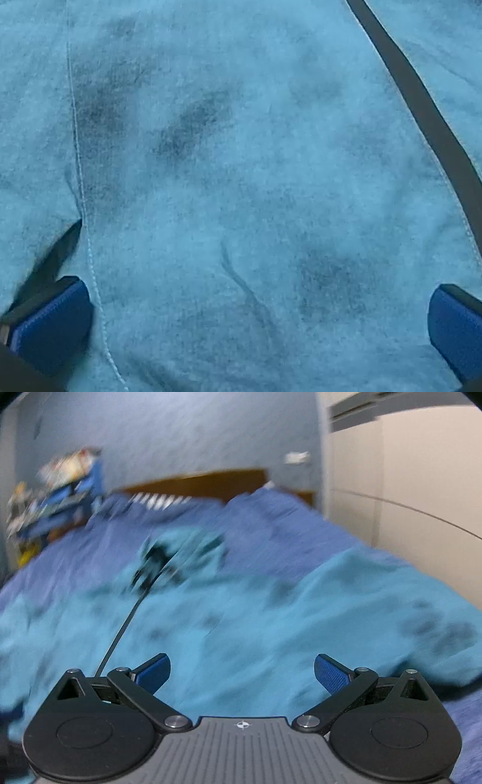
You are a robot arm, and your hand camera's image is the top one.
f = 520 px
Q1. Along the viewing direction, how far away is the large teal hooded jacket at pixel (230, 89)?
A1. 22.1 cm

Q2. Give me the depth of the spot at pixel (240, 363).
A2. 13.8 cm

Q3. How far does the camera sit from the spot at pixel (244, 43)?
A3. 24.7 cm

